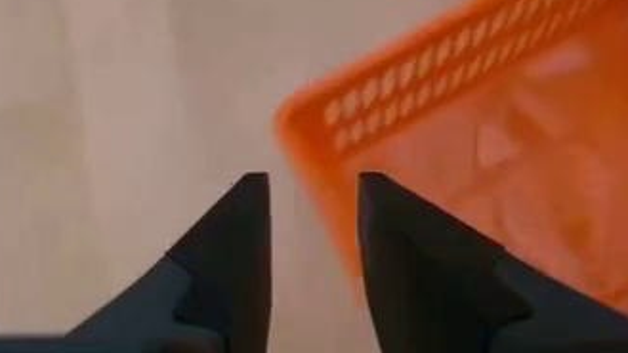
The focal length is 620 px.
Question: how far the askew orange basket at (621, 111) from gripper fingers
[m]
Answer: approx 0.177 m

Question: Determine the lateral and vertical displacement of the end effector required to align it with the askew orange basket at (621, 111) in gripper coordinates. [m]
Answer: right 0.125 m, then down 0.029 m

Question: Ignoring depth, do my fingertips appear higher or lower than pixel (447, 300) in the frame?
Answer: higher

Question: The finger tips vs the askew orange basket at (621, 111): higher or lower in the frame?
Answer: lower

